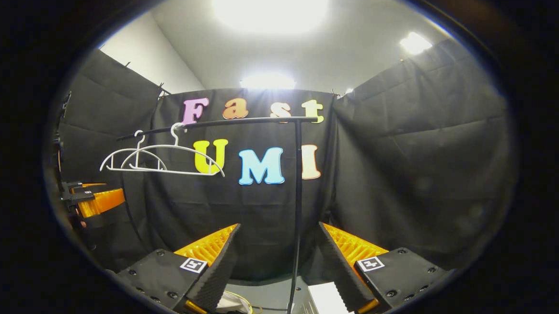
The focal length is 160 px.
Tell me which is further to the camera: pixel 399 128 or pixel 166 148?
pixel 166 148

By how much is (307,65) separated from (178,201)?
2756 millimetres

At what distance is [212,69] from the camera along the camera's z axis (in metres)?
2.170

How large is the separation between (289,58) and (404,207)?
2.620 m

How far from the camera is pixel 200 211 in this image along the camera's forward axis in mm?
947

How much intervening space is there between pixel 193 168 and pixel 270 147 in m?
0.621

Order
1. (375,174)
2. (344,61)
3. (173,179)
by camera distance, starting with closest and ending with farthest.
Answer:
(375,174) → (173,179) → (344,61)

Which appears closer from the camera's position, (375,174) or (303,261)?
(375,174)

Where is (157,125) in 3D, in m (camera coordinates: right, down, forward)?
(-1.145, -0.345, 1.067)

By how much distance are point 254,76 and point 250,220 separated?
2.732 meters

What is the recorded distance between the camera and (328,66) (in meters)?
2.103

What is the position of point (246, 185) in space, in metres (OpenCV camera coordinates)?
(-0.235, 0.226, 1.061)

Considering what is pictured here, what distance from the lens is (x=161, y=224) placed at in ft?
2.707

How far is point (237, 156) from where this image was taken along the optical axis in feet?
3.651

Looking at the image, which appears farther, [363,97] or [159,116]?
[159,116]

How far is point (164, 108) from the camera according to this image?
3.645ft

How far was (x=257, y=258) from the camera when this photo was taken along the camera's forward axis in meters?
0.923

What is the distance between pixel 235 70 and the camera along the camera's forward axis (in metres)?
2.281

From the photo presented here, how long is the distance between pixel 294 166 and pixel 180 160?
89.0 centimetres

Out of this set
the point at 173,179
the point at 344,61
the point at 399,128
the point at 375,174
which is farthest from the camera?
the point at 344,61

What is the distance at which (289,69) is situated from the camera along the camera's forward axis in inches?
90.63

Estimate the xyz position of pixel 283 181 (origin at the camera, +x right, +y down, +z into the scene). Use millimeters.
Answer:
(29, 197, 1085)

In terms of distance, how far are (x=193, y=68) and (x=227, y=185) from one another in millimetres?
2600
